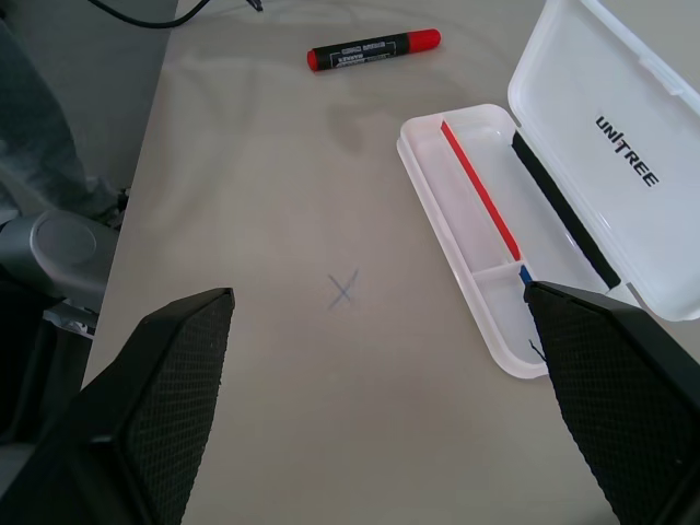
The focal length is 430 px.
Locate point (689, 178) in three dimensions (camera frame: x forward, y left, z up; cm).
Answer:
(21.6, -17.6, 4.1)

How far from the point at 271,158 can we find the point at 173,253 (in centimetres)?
10.6

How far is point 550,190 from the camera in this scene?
299 millimetres

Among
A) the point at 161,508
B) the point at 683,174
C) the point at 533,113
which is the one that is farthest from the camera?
the point at 533,113

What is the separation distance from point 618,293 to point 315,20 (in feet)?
1.186

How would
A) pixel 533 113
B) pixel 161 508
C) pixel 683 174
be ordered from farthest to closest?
pixel 533 113 > pixel 683 174 > pixel 161 508

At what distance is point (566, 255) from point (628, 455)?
0.775 feet

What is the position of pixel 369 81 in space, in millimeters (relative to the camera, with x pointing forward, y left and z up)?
(375, -22, 155)

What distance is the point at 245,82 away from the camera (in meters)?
0.378

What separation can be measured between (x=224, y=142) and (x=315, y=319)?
0.551 ft

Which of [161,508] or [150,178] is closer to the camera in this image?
[161,508]

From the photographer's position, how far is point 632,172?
9.63 inches

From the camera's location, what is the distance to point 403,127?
317 mm

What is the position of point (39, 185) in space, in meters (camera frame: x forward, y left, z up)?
(0.911, 0.652, 0.158)

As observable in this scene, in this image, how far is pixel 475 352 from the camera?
0.247 m

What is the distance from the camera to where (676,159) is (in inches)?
8.65

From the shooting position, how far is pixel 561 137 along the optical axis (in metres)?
0.288

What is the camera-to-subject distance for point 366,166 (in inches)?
12.85

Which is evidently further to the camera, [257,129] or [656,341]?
[257,129]

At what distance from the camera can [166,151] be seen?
1.083 ft

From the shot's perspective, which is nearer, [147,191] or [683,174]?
[683,174]

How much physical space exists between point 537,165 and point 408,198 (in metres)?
0.096

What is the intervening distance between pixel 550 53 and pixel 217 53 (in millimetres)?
287
